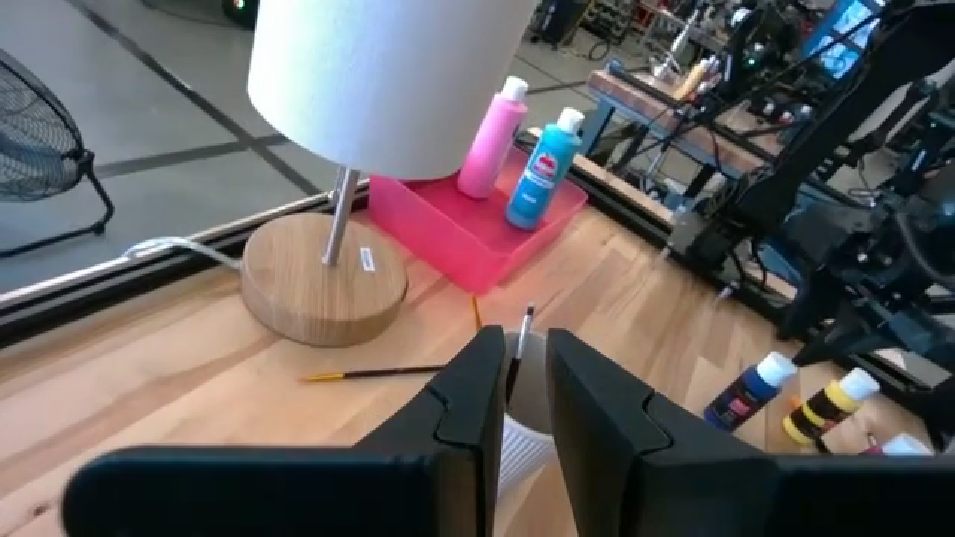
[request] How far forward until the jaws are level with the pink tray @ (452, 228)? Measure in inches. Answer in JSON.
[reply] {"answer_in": 14.9}
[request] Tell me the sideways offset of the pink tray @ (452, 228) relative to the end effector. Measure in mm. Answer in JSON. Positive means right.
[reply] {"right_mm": -39}
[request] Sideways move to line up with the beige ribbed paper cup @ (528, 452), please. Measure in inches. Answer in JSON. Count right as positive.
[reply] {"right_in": 0.7}
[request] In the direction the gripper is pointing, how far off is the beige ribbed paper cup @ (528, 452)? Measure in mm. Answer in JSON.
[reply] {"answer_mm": 132}
